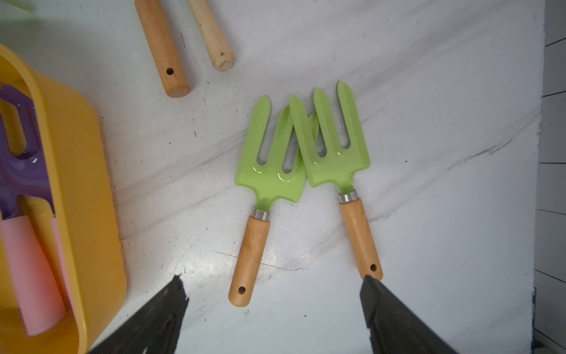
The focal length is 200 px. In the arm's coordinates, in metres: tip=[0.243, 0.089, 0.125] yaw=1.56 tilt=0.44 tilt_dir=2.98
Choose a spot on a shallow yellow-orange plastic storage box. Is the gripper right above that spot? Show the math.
Shallow yellow-orange plastic storage box: pixel (67, 119)
Going straight down, the gripper lands at: (270, 229)
Error right in the image ≈ -0.147 m
Error up in the image ≈ 0.086 m
Image right, in the arm's axes = (cos(yaw), sin(yaw)) = (cos(1.56), sin(1.56)) = (0.011, 1.000)
Image up, in the arm's axes = (-sin(yaw), cos(yaw)) = (-1.000, 0.011)
Move = error right × image right + error up × image up = -0.147 × (0.011, 1.000) + 0.086 × (-1.000, 0.011) = (-0.088, -0.146) m
Target = tip + move = (0.243, 0.089) + (-0.088, -0.146) = (0.155, -0.057) m
Distance to move = √((-0.088)² + (-0.146)²) = 0.170 m
Lined up (within 0.02 m)? 0.170 ≥ 0.02, so no
